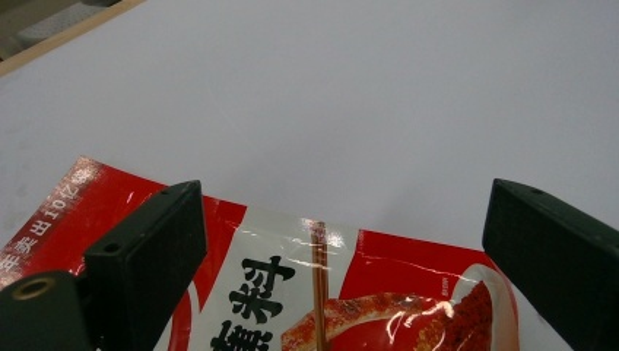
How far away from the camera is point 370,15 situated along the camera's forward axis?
0.25 metres

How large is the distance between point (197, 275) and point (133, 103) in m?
0.15

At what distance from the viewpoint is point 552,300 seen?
0.235ft

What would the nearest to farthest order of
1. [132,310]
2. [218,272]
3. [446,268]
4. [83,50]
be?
1. [132,310]
2. [446,268]
3. [218,272]
4. [83,50]

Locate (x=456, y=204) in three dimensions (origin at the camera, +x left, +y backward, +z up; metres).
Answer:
(-0.069, -0.149, -0.013)

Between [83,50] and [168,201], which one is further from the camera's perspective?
[83,50]

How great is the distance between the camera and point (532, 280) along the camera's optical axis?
0.08 m

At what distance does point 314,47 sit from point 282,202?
0.13 metres

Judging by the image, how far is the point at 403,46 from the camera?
0.22 m

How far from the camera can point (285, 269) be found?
0.436ft

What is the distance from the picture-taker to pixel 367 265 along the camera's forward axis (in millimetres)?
127

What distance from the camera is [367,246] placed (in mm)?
133

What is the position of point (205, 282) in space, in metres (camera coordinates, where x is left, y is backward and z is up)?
(0.047, -0.141, -0.048)

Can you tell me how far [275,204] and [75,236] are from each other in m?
0.10

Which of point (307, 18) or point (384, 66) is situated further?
point (307, 18)

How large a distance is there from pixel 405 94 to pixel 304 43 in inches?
3.67

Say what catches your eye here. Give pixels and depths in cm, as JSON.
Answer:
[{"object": "flat red printed foil packet", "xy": [314, 291], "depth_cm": 12.3}]

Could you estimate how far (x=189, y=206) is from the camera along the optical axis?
0.09m
